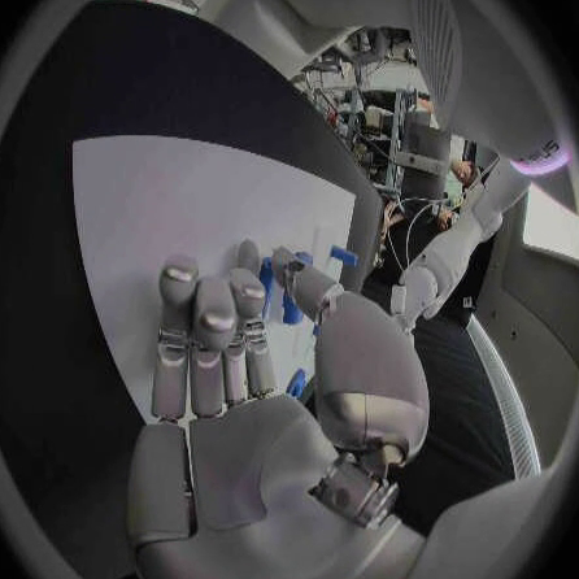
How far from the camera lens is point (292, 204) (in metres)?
0.168

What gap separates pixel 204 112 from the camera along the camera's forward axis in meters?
0.074

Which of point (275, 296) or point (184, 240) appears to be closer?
point (184, 240)

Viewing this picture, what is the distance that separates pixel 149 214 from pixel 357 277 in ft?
1.889

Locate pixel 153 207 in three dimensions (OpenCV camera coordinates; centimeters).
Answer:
(-7.1, -3.6, 7.2)

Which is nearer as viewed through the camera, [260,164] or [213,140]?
[213,140]

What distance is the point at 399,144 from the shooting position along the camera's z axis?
0.941 m

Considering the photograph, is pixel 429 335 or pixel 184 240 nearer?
pixel 184 240

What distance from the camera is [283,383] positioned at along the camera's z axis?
302mm

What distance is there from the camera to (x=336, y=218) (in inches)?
10.62

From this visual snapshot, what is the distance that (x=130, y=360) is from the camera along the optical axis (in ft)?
0.259

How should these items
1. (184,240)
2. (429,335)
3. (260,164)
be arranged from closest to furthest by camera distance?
(184,240) < (260,164) < (429,335)

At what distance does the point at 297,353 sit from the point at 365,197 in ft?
1.070

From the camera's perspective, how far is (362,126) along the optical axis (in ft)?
3.686

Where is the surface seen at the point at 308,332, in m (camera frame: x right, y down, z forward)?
(0.035, 0.063, 0.316)

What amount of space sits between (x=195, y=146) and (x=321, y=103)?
1665mm

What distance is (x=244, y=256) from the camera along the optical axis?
136 mm

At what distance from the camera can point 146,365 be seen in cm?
8.9

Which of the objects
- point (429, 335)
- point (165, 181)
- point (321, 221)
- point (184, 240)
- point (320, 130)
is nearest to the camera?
point (165, 181)

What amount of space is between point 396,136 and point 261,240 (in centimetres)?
130.7

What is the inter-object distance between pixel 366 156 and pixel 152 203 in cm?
150.2

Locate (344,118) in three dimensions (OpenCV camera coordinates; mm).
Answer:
(514, -1223, 1267)

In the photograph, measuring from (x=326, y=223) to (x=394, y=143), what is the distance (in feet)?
3.885
